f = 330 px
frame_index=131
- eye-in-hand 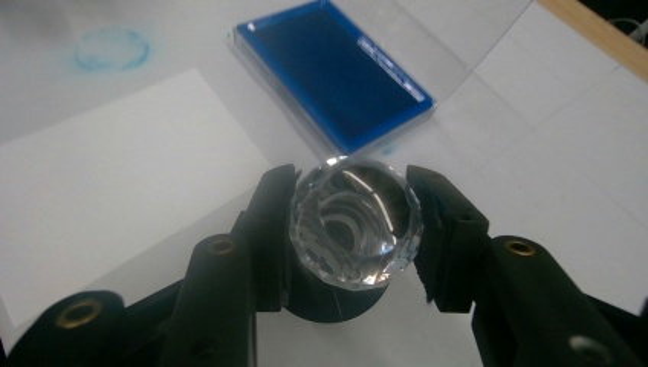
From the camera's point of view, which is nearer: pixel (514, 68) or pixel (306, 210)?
Pixel (306, 210)
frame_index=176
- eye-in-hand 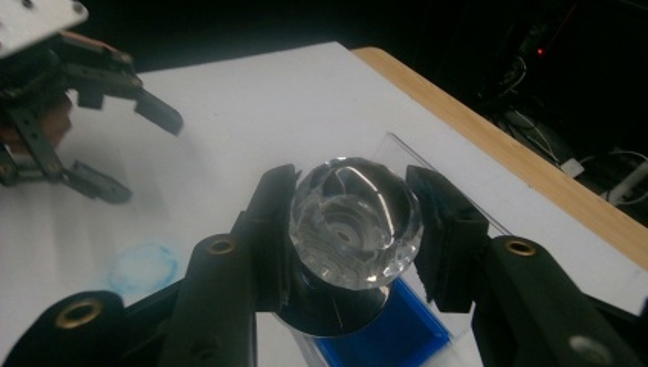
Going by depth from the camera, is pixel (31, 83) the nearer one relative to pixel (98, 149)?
Yes
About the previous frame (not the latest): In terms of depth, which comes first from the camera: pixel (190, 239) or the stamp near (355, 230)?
The stamp near (355, 230)
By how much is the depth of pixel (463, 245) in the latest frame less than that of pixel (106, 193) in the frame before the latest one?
4.4 inches
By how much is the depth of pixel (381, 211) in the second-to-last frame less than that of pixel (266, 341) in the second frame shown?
5.5 inches
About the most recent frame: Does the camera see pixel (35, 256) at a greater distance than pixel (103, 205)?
No
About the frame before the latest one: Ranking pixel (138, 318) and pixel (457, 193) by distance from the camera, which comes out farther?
Pixel (457, 193)
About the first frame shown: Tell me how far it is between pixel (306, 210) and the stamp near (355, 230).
0.6 inches
